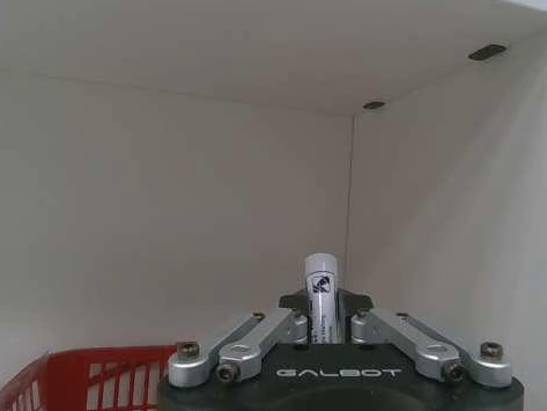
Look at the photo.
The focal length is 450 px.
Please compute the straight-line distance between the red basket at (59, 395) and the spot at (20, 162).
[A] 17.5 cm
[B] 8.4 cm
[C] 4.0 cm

A

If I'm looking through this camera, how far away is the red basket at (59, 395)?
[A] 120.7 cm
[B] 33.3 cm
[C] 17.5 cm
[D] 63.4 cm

B

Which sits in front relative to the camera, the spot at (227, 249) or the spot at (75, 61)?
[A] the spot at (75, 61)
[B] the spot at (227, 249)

A

